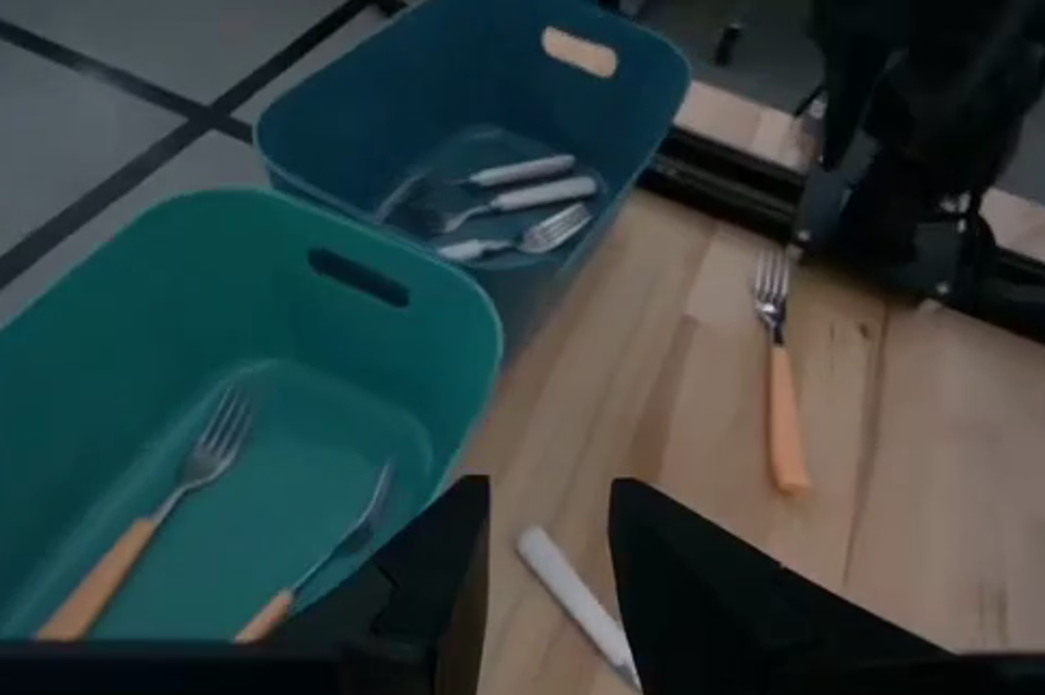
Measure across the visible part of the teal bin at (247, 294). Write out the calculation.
True size ≈ 16.9 cm
Edges: (8, 324), (248, 618)
Apparent size = √((248 − 8)² + (618 − 324)²) = 380 px
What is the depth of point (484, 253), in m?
0.496
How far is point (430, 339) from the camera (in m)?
0.361
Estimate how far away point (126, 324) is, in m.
0.338
